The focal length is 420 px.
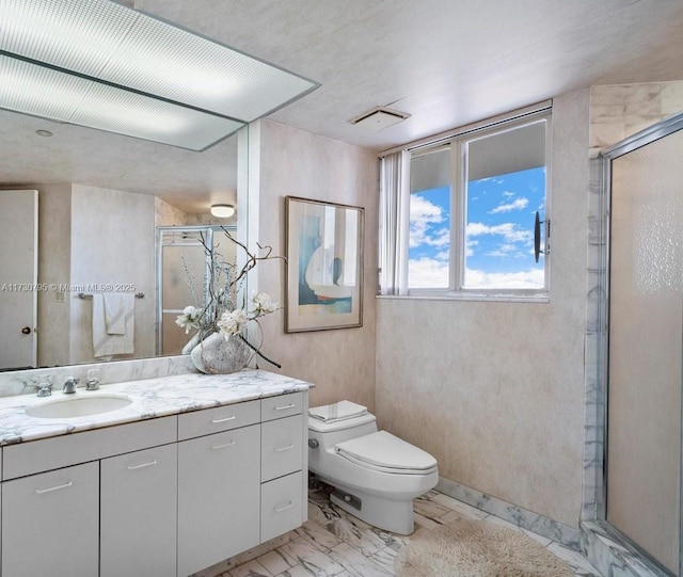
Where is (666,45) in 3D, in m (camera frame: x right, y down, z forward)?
(1.30, -0.97, 1.69)

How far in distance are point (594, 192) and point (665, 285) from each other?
0.58m

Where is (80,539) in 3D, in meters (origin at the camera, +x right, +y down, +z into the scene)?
(-0.90, 0.86, 1.45)

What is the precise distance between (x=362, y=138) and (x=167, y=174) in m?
1.28

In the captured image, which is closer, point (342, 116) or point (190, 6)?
point (190, 6)

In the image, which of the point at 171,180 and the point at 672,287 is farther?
the point at 171,180

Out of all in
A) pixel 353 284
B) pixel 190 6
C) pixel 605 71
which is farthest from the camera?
pixel 353 284

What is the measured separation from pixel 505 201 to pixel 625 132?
654mm

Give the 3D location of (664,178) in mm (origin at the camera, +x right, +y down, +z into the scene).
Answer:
(1352, -461, 1774)

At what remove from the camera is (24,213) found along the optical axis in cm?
184

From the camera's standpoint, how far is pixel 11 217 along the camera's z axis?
1.80m

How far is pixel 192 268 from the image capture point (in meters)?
2.35

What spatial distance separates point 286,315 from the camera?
261 centimetres

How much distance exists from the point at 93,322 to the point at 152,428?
712mm

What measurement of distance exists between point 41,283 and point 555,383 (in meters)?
2.52

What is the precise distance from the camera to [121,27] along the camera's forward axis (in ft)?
5.11

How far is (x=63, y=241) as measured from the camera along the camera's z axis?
1931mm

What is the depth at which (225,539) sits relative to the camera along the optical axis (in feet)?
5.95

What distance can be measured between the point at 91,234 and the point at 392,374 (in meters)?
2.05

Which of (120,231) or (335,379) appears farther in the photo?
(335,379)

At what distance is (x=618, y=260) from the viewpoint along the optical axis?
2.00 meters

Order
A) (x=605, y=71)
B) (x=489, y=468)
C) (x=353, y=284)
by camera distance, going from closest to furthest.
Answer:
(x=605, y=71) → (x=489, y=468) → (x=353, y=284)

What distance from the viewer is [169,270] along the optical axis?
7.36ft
